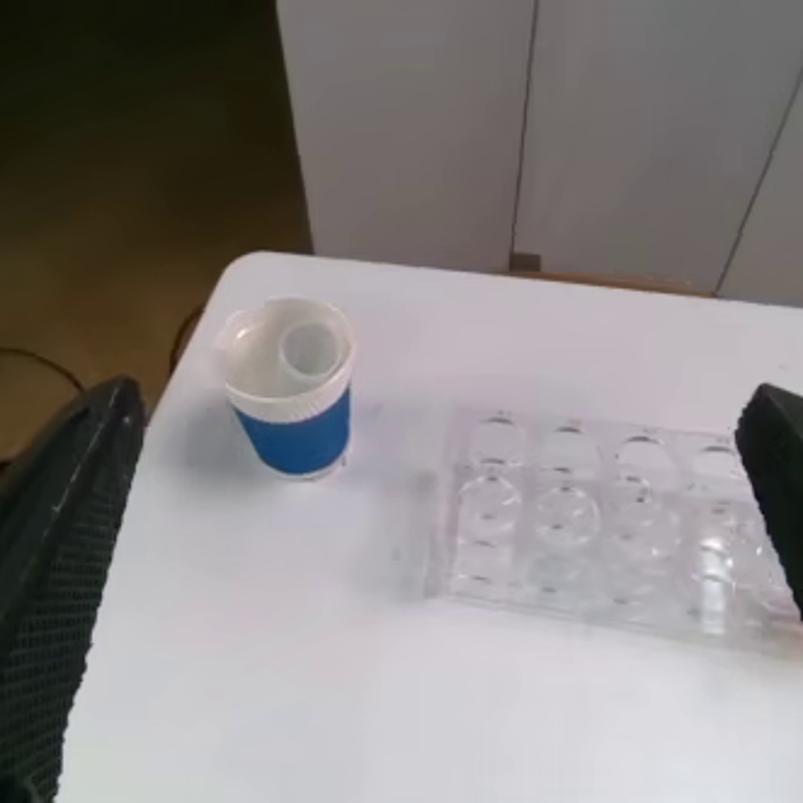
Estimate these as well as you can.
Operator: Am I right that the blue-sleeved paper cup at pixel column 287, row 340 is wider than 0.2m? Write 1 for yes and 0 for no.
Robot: 0
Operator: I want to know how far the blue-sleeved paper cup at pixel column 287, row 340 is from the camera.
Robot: Maybe 44.1cm.
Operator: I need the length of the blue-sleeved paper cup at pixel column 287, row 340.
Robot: It's about 10.2cm long.
